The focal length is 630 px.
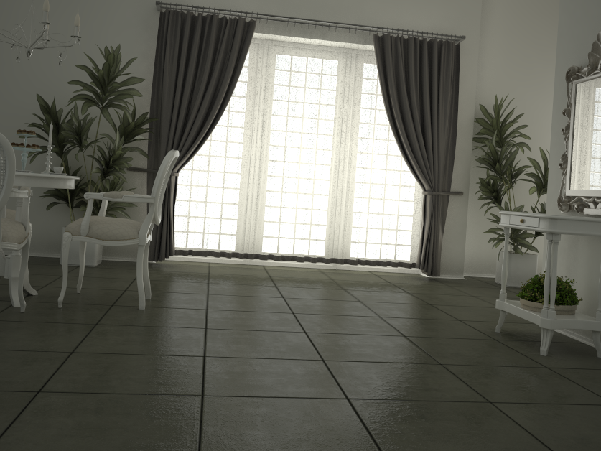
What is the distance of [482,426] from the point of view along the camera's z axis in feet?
7.94

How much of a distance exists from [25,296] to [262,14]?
146 inches

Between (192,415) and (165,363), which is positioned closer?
(192,415)

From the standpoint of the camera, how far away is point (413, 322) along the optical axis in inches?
172

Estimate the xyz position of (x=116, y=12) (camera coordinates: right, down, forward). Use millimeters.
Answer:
(-1900, -2199, 6449)

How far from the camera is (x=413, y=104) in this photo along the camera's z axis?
665cm

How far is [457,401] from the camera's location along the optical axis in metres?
2.69

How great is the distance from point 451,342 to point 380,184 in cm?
322

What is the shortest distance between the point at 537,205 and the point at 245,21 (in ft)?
13.2

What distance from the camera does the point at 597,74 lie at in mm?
3962

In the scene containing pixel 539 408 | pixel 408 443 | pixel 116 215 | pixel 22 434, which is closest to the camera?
pixel 22 434

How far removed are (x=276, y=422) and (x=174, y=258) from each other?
15.7 ft

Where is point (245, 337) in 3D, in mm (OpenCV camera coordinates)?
(-304, 621, 3594)

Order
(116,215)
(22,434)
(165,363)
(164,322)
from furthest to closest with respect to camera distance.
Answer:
(116,215) → (164,322) → (165,363) → (22,434)

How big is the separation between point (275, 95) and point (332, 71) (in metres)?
0.69

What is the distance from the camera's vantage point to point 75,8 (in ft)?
21.0

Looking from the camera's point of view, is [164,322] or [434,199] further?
[434,199]

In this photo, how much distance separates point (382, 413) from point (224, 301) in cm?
236

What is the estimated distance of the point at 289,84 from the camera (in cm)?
666

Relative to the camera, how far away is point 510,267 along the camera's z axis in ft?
22.0

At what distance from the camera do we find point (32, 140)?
21.1 feet

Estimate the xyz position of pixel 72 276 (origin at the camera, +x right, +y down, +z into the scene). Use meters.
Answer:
(-1.90, 0.42, 5.36)

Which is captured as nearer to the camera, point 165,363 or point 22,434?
point 22,434
